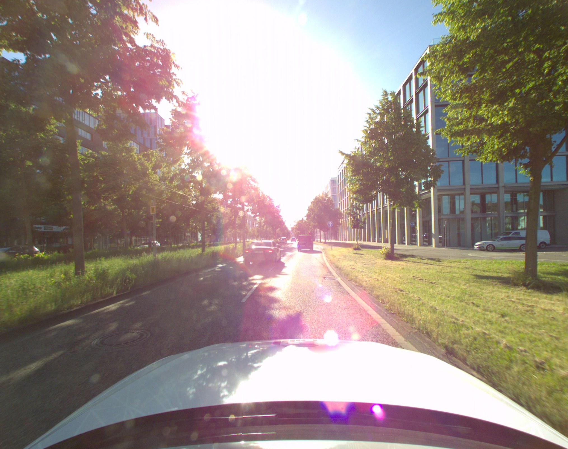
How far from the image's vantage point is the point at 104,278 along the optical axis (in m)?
7.04

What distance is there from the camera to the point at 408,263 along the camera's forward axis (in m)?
13.9

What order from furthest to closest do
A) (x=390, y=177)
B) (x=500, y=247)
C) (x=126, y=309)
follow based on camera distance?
(x=500, y=247) > (x=390, y=177) > (x=126, y=309)

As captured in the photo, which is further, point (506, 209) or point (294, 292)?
point (506, 209)

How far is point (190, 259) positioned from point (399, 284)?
31.7 ft

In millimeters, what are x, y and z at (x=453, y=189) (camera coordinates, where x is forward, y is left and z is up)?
(32904, -20866, 4150)

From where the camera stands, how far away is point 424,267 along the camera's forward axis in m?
11.8

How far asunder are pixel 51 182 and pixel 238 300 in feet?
64.1

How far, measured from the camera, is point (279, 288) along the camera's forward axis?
8.06 m

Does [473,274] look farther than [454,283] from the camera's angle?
Yes

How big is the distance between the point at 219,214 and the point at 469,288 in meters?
55.8

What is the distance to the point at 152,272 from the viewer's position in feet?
29.3

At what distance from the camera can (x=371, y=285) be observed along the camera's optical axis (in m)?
7.15

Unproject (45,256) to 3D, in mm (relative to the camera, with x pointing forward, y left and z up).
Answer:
(18487, 15914, -2134)

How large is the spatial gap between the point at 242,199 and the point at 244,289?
20.0m

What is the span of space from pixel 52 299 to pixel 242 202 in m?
22.7

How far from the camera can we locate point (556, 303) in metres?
4.84

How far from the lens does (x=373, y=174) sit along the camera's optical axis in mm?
15677

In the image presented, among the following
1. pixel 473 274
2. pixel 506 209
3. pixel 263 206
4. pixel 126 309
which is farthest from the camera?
pixel 263 206

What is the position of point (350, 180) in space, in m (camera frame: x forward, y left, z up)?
(18.84, -4.63, 3.00)

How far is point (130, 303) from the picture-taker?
253 inches

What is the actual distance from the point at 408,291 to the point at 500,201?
35.2 meters

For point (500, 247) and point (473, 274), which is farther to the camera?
point (500, 247)
